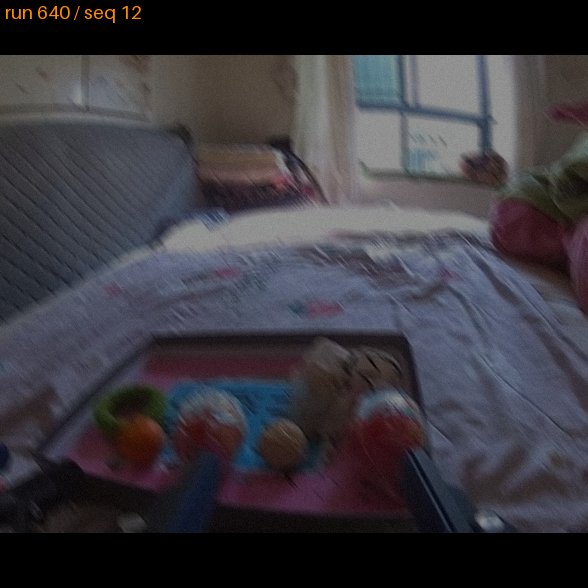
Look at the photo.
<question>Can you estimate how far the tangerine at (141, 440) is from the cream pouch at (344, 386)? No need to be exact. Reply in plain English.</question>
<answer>Straight-line distance, the cream pouch at (344, 386) to the tangerine at (141, 440): 16 centimeters.</answer>
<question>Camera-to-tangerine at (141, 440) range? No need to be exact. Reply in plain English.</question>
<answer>The image puts the tangerine at (141, 440) at a depth of 22 centimeters.</answer>
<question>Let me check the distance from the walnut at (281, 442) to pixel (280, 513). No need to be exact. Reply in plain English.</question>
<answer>A straight line from the walnut at (281, 442) to pixel (280, 513) would be 6 centimeters long.</answer>
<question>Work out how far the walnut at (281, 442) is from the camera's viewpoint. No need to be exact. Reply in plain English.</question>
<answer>Measured from the camera, the walnut at (281, 442) is 20 centimeters away.</answer>
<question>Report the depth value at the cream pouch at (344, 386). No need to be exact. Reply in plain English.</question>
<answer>Looking through the camera, the cream pouch at (344, 386) is about 25 centimeters away.</answer>
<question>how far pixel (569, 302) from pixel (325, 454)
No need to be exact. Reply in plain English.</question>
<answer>Straight-line distance, pixel (569, 302) to pixel (325, 454): 60 centimeters.</answer>
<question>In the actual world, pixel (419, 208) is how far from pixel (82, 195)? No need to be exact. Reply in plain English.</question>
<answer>Taking depth into account, pixel (419, 208) and pixel (82, 195) are 249 centimeters apart.</answer>
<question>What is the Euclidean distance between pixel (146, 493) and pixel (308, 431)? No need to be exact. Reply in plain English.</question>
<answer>From pixel (146, 493) to pixel (308, 431) it is 12 centimeters.</answer>
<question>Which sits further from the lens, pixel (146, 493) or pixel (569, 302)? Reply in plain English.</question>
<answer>Of pixel (569, 302) and pixel (146, 493), the one farther from the camera is pixel (569, 302).</answer>
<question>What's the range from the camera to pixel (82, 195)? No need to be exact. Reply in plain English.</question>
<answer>Seen from the camera, pixel (82, 195) lies at a depth of 94 centimeters.</answer>
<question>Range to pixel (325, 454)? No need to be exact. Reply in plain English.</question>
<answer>Pixel (325, 454) has a depth from the camera of 22 centimeters.</answer>
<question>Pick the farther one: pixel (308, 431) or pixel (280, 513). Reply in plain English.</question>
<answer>From the camera's viewpoint, the farther of pixel (308, 431) and pixel (280, 513) is pixel (308, 431).</answer>
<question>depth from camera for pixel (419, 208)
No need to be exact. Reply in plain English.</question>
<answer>Judging by eye, pixel (419, 208) is 269 centimeters from the camera.</answer>
